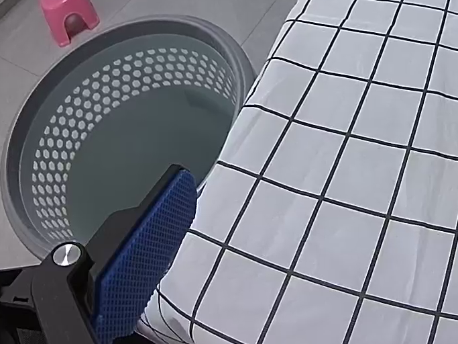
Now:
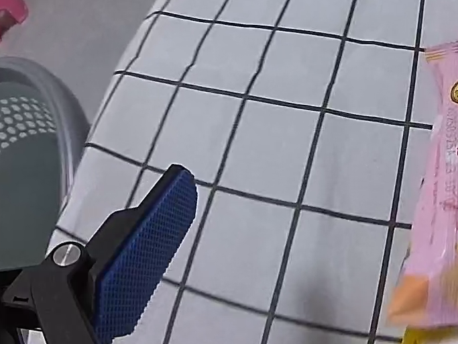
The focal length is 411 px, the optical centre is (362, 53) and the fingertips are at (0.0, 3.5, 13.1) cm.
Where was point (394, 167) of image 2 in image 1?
out of view
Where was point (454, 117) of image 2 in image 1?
out of view
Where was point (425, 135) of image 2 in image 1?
out of view
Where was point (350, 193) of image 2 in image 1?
[454, 87]
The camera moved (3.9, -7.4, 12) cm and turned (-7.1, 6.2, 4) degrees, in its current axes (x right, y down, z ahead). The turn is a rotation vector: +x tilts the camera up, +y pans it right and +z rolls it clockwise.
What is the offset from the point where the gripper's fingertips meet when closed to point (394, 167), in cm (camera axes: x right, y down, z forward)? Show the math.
Same point in image 1: out of view, so can't triangulate
Estimated depth ≈ 17.2 cm
Right of the camera = (x - centre x) × depth / focal length = (394 - 362) × 17.2 / 411 = 1.3 cm
Down from the camera = (y - centre y) × depth / focal length = (167 - 53) × 17.2 / 411 = 4.8 cm
From the fingertips = (right, down, depth) - fingertips = (1.3, 4.8, 17.2) - (0.0, 3.5, 13.1) = (1.3, 1.3, 4.1) cm
Is that point where the fingertips would close? no
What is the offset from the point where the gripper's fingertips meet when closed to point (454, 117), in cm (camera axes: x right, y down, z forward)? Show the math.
Same point in image 1: out of view, so can't triangulate
Estimated depth ≈ 15.2 cm
Right of the camera = (x - centre x) × depth / focal length = (454 - 362) × 15.2 / 411 = 3.4 cm
Down from the camera = (y - centre y) × depth / focal length = (117 - 53) × 15.2 / 411 = 2.4 cm
From the fingertips = (right, down, depth) - fingertips = (3.4, 2.4, 15.2) - (0.0, 3.5, 13.1) = (3.4, -1.1, 2.1) cm
Is that point where the fingertips would close? no
